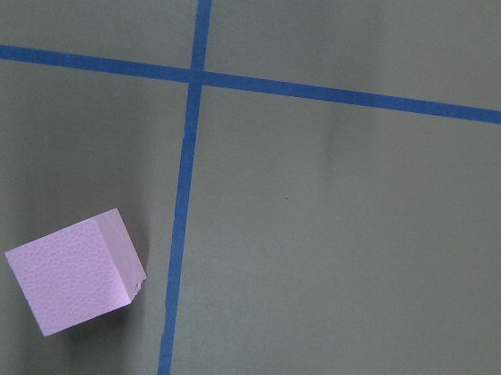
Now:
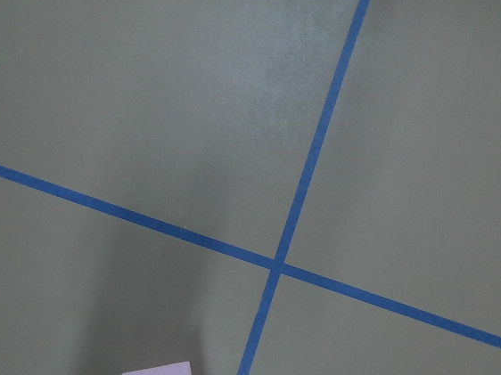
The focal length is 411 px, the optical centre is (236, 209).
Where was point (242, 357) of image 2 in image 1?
[177, 191]
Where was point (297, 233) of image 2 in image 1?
[211, 30]
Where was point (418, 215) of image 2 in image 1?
out of view
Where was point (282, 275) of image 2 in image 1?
[203, 87]
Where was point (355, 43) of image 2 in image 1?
out of view
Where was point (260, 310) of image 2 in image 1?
[186, 133]
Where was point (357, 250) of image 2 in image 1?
[289, 37]
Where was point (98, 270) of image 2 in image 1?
out of view
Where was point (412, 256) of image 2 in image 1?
[359, 31]
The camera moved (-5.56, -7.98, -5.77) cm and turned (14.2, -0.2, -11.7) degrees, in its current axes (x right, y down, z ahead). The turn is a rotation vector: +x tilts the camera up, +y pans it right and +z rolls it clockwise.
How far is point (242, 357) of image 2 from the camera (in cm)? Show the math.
In image 1: (177, 191)
Lens distortion: small
With the camera's turn undone = (177, 191) rotated by (-14.2, 0.2, 11.7) degrees = (172, 282)
Disparity in y = 282 - 357 = -75 px
Pixels from centre = 282 - 209 = 73 px
Depth = (focal length * move down - pixels from centre * move ahead) / disparity = (411 * (-7.98) - 73 * (-5.77)) / (-75) = (-3279.78 - (-421.21)) / (-75) = -2858.57 / (-75) = 38.1 cm
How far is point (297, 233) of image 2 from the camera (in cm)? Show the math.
In image 1: (211, 30)
Lens distortion: small
With the camera's turn undone = (211, 30) rotated by (-14.2, 0.2, 11.7) degrees = (238, 140)
Disparity in y = 140 - 233 = -93 px
Pixels from centre = 140 - 209 = -69 px
Depth = (focal length * move down - pixels from centre * move ahead) / disparity = (411 * (-7.98) - (-69) * (-5.77)) / (-93) = (-3279.78 - 398.13) / (-93) = -3677.91 / (-93) = 39.5 cm
